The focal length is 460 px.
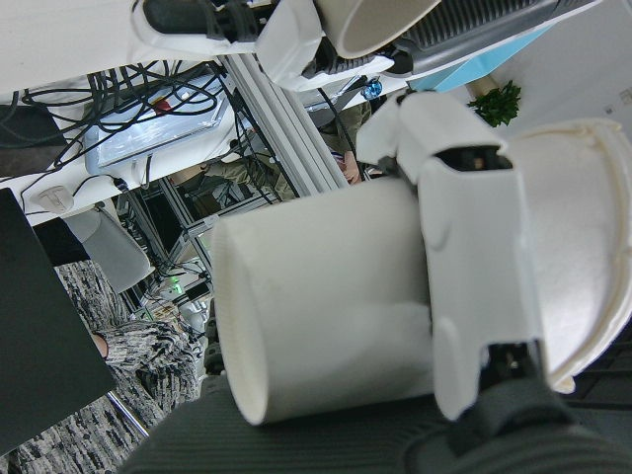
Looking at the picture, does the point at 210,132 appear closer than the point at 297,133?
No

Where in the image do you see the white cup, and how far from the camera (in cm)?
(316, 305), 10.1 cm

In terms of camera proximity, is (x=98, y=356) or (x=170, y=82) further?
(x=170, y=82)

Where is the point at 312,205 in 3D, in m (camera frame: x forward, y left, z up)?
(0.114, 0.001, 0.009)

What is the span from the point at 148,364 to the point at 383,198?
3.877ft

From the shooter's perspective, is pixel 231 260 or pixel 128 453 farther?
pixel 128 453

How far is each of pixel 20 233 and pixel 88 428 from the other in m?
0.632

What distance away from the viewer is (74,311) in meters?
0.585

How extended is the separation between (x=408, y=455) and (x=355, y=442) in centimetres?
1.3

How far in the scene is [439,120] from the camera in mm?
101

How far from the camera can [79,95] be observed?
67.3cm

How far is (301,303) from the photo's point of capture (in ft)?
0.331

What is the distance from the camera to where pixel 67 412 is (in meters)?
0.546

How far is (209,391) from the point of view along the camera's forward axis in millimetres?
150

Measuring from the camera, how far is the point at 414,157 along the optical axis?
10.0 cm

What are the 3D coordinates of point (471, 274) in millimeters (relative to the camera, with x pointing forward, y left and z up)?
(85, -29, -6)

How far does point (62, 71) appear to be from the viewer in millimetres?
496

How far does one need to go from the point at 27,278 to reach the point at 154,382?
0.652 metres
